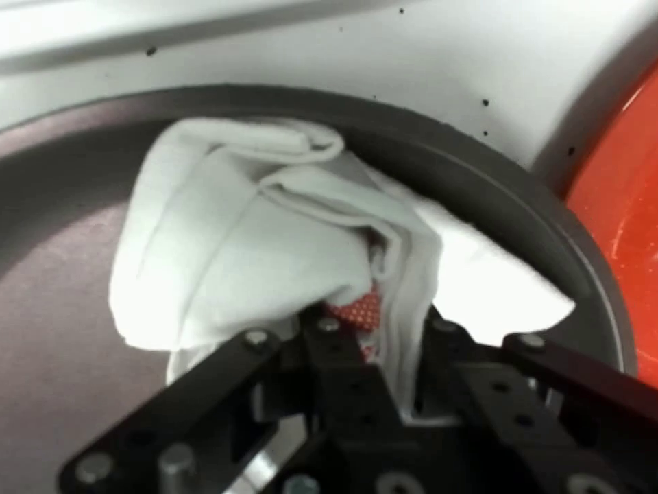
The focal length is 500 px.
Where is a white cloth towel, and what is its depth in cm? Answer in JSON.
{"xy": [271, 227], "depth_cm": 14.0}
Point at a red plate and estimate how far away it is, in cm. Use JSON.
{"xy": [634, 194], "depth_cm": 20.5}
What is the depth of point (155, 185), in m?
0.142
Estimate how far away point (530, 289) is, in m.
0.166
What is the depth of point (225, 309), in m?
0.143
